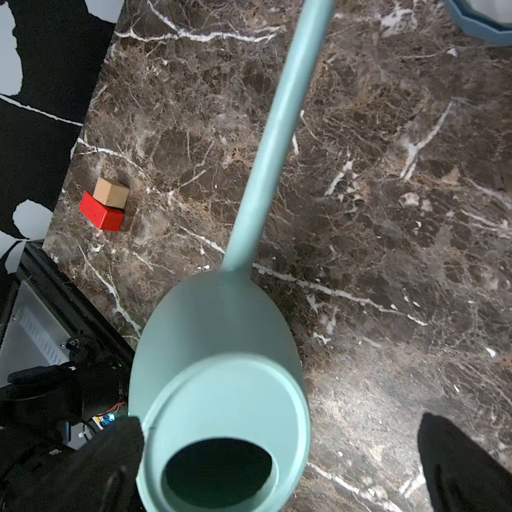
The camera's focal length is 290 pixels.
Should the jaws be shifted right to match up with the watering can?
no
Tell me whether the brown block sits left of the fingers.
yes
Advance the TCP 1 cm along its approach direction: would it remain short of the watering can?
yes
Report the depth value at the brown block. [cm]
about 39.5 cm
